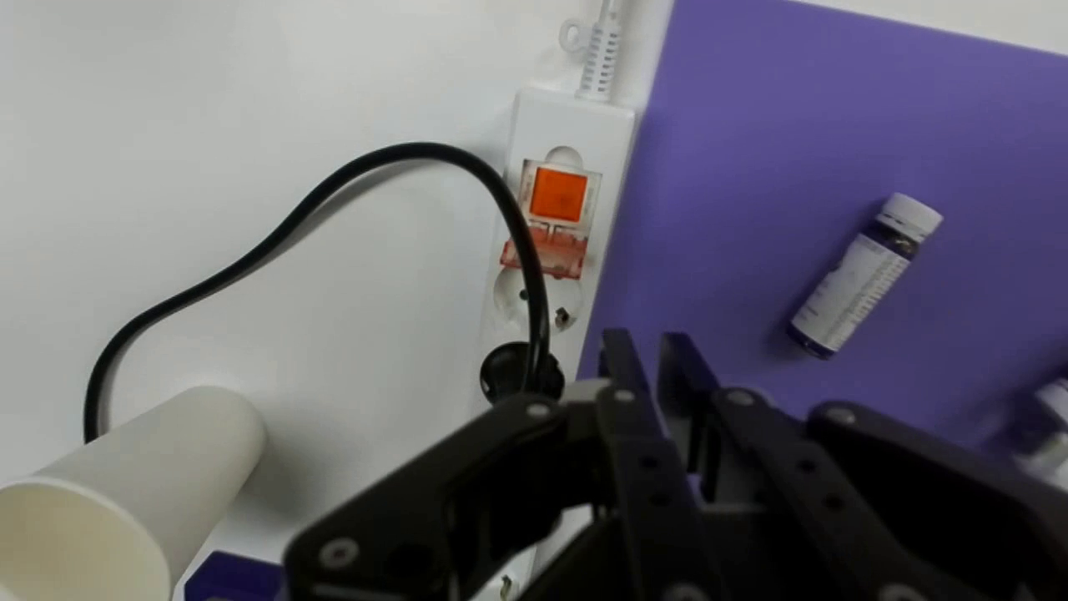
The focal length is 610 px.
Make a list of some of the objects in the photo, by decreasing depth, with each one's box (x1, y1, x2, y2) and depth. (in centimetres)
purple mat: [591, 0, 1068, 442]; 27.0 cm
small vial: [788, 193, 943, 360]; 26.3 cm
white power strip: [476, 88, 636, 601]; 24.8 cm
white cup: [0, 386, 265, 601]; 24.5 cm

